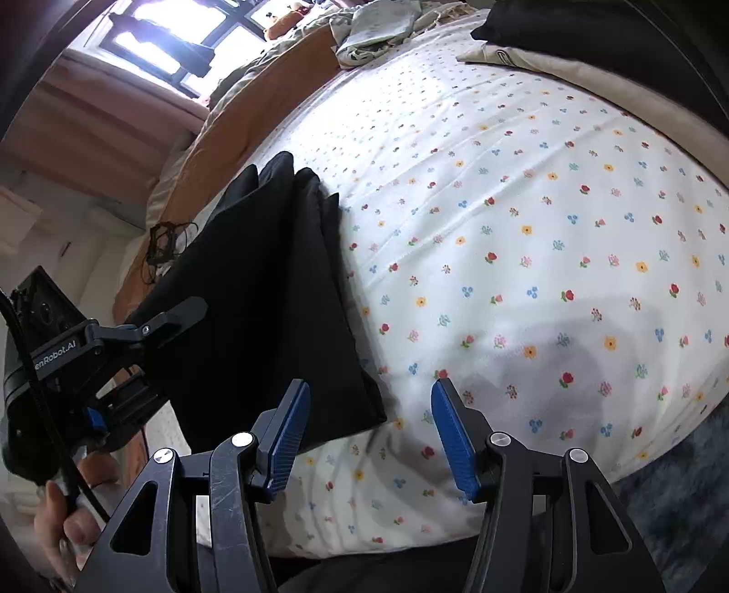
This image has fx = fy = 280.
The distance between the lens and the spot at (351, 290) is 222 mm.
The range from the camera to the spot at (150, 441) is 481 mm.
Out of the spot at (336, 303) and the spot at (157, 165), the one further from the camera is the spot at (157, 165).
